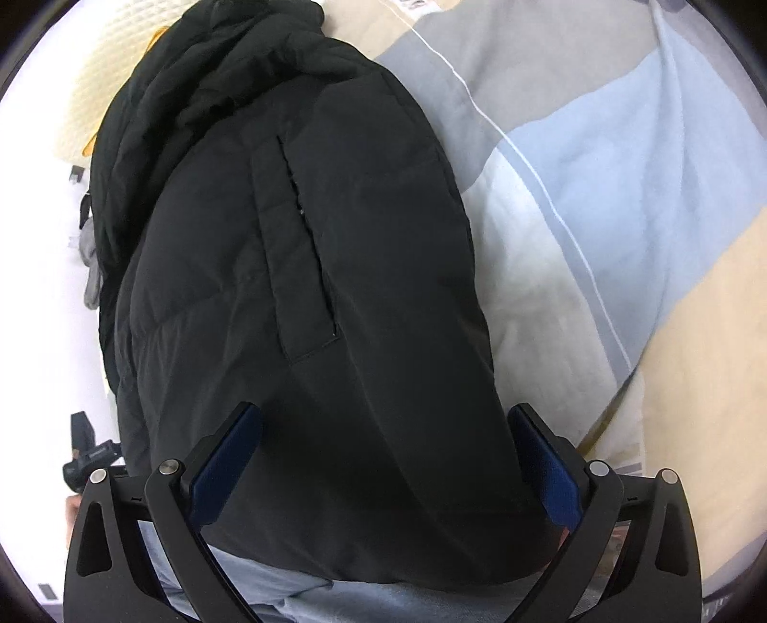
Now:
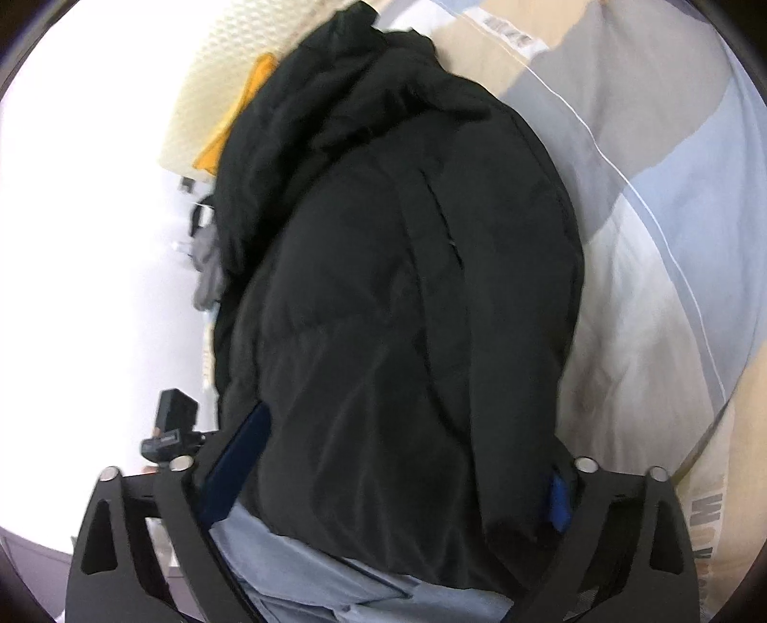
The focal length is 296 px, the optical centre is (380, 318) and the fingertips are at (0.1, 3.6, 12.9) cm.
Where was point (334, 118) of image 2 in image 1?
[201, 91]
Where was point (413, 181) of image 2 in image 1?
[268, 149]
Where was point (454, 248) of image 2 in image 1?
[303, 218]
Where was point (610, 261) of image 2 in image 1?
[480, 220]
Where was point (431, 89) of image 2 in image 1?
[299, 52]
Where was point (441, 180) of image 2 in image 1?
[295, 145]
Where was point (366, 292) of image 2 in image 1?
[214, 274]
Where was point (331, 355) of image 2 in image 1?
[187, 346]
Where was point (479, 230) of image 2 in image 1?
[331, 195]
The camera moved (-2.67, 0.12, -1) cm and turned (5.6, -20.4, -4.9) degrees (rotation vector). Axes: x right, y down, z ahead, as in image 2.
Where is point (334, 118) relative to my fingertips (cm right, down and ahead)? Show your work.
Match in image 1: (201, 91)
Lens distortion: too large to triangulate
Depth by eye: about 23.2 cm
Right of the camera: about -4.4 cm
Down from the camera: about -19.2 cm
Offset = (right, down, depth) - fingertips = (-4.4, -19.2, 23.2) - (0.1, 3.6, 12.9) = (-4.5, -22.8, 10.3) cm
Would closing now pinch that exact spot? no
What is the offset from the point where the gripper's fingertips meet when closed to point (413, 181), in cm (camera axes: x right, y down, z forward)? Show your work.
Match in image 1: (268, 149)
Lens distortion: too large to triangulate
Depth by eye: about 19.2 cm
Right of the camera: about 2.3 cm
Down from the camera: about -9.7 cm
Offset = (right, down, depth) - fingertips = (2.3, -9.7, 19.2) - (0.1, 3.6, 12.9) = (2.2, -13.3, 6.3) cm
Would closing now pinch that exact spot? no
